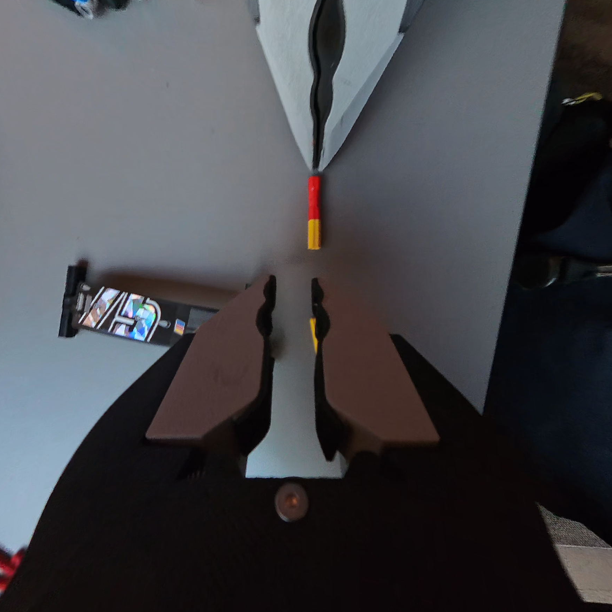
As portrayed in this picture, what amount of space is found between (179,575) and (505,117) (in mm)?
250

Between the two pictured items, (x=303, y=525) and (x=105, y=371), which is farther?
(x=105, y=371)

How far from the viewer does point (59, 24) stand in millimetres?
141

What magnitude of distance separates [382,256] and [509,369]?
15.7 cm

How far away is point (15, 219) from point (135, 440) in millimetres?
165

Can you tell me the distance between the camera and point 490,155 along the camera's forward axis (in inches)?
7.01

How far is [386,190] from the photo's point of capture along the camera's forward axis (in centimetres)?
17.2

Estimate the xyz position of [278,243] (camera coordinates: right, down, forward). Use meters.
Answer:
(-0.017, -0.037, 0.166)

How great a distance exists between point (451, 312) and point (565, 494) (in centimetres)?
20.1

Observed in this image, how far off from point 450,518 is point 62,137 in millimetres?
222

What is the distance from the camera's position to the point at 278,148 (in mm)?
161

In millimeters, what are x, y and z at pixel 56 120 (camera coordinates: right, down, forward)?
(-133, -99, 145)

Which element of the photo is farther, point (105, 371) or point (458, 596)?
point (105, 371)

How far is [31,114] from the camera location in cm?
14.3

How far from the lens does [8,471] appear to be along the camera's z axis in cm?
15.5

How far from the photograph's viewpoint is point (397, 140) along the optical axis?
170 mm

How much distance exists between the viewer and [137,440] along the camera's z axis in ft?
0.20

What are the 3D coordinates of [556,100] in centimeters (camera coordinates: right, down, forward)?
(24.0, -19.8, 28.0)

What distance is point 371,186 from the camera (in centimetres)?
17.0

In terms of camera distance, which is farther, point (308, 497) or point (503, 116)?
point (503, 116)

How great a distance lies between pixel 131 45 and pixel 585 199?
307 millimetres
